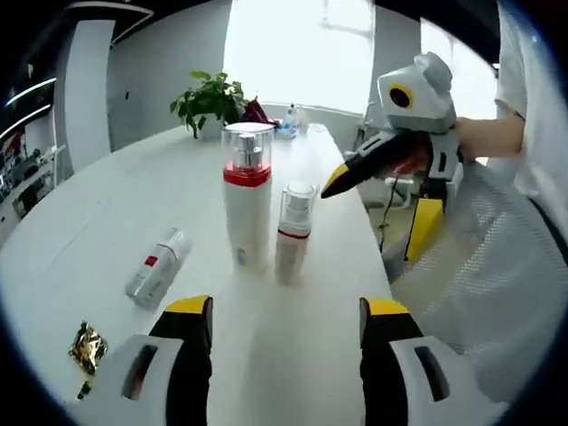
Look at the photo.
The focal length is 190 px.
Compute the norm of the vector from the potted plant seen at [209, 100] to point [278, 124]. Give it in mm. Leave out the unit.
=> 380
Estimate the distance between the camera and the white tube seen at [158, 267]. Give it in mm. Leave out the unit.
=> 181
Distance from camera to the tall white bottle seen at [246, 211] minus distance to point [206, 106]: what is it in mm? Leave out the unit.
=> -500
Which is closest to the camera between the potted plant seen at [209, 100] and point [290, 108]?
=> potted plant seen at [209, 100]
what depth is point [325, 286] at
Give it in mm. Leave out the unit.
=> 216
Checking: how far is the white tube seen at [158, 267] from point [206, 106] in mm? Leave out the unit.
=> 736
